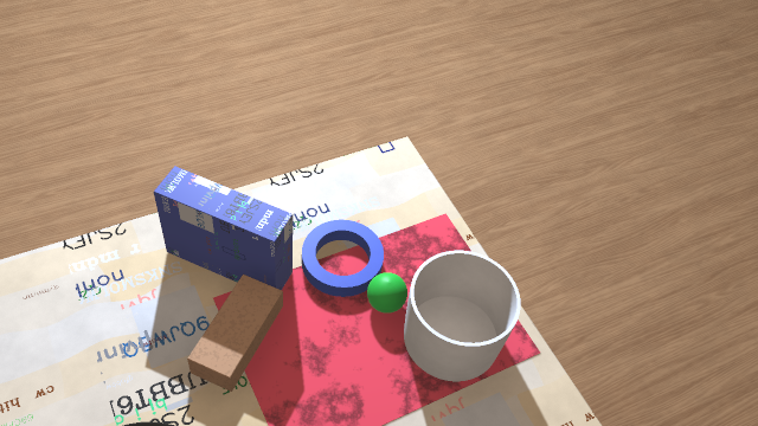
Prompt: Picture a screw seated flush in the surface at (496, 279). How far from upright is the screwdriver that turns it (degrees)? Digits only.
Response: 88

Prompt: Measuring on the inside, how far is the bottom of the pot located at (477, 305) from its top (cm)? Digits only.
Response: 10

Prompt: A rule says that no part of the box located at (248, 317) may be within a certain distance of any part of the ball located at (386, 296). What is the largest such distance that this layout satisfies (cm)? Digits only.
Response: 11

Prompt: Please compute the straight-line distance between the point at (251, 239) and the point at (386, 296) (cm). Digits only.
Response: 19

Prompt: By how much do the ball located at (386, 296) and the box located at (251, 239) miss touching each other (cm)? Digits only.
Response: 11

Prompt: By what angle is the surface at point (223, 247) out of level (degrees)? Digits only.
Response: 90

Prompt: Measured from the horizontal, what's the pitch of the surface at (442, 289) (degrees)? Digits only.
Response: 87

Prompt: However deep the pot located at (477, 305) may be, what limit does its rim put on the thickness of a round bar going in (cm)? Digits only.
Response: 13

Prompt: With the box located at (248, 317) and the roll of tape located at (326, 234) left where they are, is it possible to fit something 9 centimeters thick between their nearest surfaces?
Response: nope

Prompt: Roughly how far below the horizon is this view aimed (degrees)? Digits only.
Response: 52

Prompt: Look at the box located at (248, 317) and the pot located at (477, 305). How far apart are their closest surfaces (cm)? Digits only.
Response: 16

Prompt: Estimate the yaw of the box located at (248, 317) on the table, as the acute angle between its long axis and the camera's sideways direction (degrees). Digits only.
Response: 67

